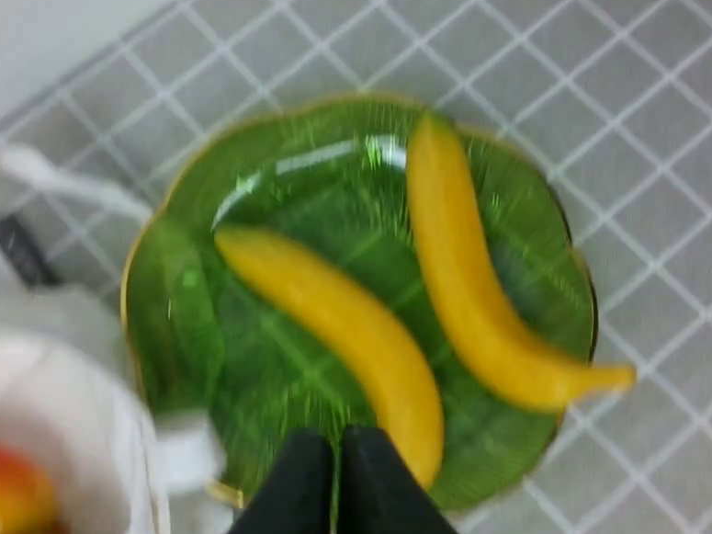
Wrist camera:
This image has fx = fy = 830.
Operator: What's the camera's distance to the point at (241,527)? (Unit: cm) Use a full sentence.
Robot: From the viewpoint of this photo, the point at (241,527) is 8.7 cm away.
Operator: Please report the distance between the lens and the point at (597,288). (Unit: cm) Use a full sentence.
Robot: The point at (597,288) has a depth from the camera of 48.9 cm.
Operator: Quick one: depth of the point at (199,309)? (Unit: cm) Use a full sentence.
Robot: The point at (199,309) has a depth from the camera of 45.9 cm.
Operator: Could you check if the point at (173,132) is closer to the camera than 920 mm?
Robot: yes
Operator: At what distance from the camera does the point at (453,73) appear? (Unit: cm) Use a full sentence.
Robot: Relative to the camera, the point at (453,73) sits at a depth of 53.2 cm.
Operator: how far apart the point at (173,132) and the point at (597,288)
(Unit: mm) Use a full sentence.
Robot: The point at (173,132) and the point at (597,288) sit about 273 mm from each other.
